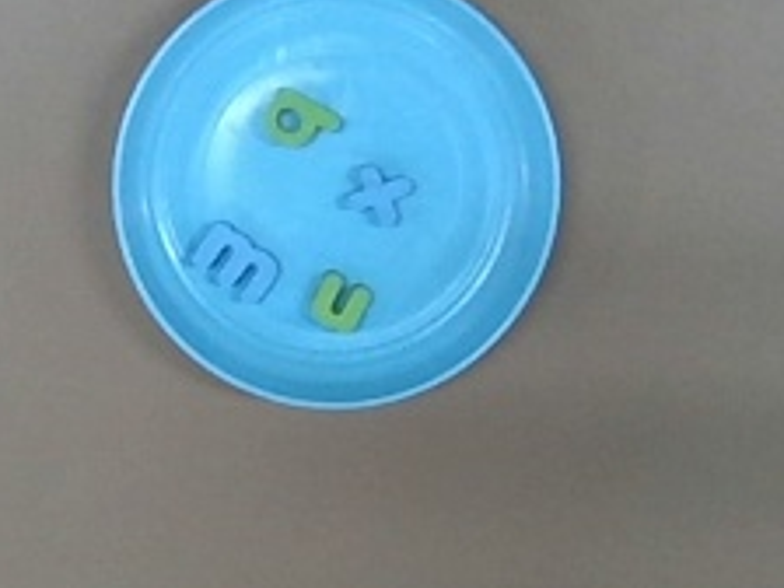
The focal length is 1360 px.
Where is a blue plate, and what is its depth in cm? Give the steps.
Pixel: (470, 103)
Endpoints: (113, 185), (561, 185)
Apparent size = 561 - 113 = 448 px
Physical size ≈ 20.0 cm
Distance = focal length · physical size / apparent size = 1360 · 20.0 / 448 = 60.7 cm
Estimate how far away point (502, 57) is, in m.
0.604
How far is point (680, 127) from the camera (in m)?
0.635
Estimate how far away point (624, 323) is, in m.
0.643
